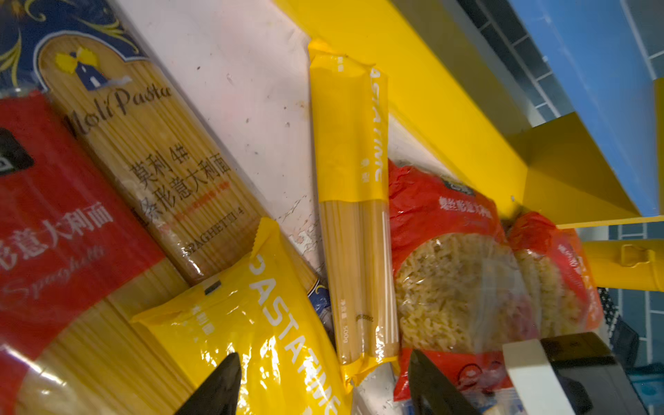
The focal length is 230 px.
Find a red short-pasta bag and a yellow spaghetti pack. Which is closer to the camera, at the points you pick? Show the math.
Red short-pasta bag: at (462, 296), depth: about 21.3 cm
Yellow spaghetti pack: at (247, 312), depth: about 13.9 cm
Comparison: 13.9 < 21.3
Closer: yellow spaghetti pack
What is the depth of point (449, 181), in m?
0.257
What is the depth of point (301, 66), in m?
0.234
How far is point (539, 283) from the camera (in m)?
0.302
